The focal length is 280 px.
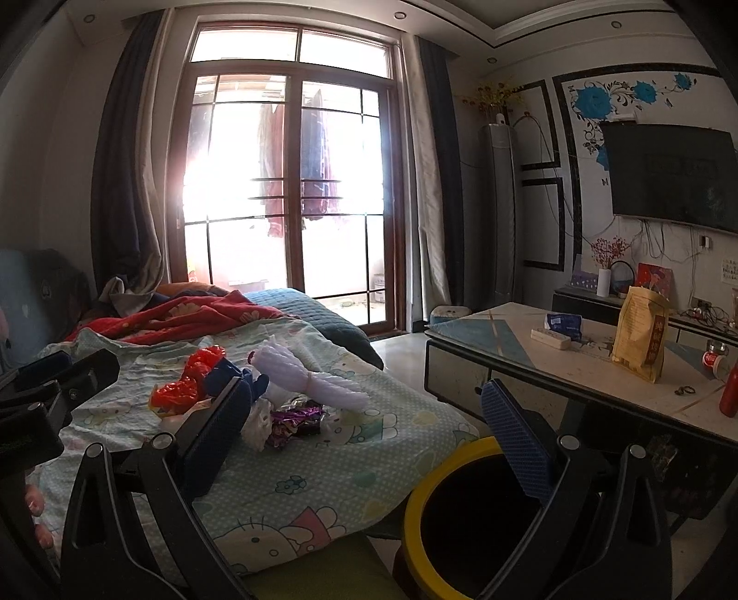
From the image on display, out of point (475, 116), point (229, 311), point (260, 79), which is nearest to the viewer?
point (229, 311)

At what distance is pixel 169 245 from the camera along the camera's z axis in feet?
4.712

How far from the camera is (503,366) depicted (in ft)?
2.582

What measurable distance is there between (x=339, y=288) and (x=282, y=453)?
1925 mm

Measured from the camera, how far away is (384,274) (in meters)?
2.302

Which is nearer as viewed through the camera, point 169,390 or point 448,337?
point 169,390

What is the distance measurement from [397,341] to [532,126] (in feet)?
7.592

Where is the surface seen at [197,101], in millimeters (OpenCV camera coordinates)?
(-1171, -1387, 1307)

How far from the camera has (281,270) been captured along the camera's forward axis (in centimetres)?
190.7

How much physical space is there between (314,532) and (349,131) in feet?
7.627

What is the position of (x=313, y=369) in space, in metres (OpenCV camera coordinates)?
(-0.087, 0.106, 0.445)

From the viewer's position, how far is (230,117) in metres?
1.471

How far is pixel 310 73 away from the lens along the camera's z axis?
1.611 metres

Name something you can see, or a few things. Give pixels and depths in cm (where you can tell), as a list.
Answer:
- yellow paper bag [641, 333]
- yellow-rimmed black bin [461, 522]
- low table [577, 369]: 64.4 cm
- purple foil wrapper [295, 423]: 28.3 cm

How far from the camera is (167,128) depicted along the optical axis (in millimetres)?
1171

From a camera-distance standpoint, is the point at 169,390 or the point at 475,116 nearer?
the point at 169,390

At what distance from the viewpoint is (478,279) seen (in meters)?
2.333

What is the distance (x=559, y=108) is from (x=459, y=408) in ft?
8.357
